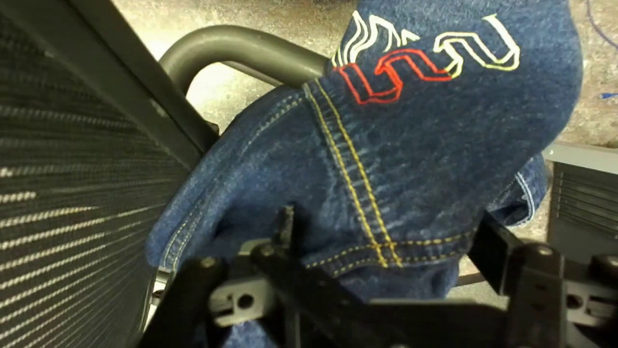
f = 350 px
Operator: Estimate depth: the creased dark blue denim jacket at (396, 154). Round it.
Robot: Roughly 6 inches.
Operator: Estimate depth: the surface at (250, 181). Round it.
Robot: Roughly 7 inches.
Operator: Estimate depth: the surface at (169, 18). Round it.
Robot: Roughly 33 inches.
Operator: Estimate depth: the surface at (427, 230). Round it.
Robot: Roughly 5 inches.
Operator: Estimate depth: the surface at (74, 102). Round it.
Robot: Roughly 5 inches.
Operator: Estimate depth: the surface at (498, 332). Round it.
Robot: Roughly 3 inches.
